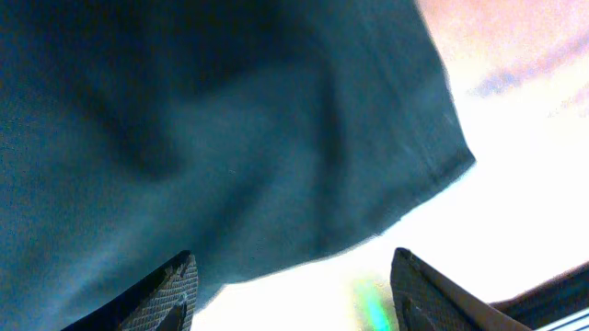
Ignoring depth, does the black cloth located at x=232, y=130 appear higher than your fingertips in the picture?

yes

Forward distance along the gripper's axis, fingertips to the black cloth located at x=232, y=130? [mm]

37 mm

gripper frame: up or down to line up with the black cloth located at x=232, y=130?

up

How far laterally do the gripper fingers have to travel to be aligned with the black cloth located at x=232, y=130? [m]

0.023 m left

